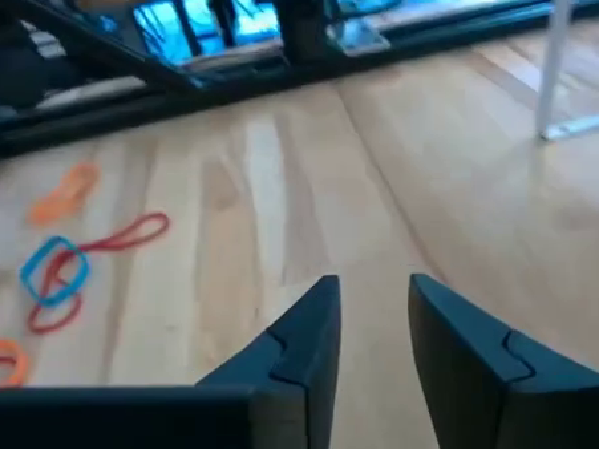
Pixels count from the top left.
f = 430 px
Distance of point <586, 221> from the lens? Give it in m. 0.245 meters
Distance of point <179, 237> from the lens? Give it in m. 0.318 meters
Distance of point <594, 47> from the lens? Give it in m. 0.408 meters
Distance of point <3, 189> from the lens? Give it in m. 0.431 meters
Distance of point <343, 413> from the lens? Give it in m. 0.194 meters
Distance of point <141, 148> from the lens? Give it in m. 0.440 meters
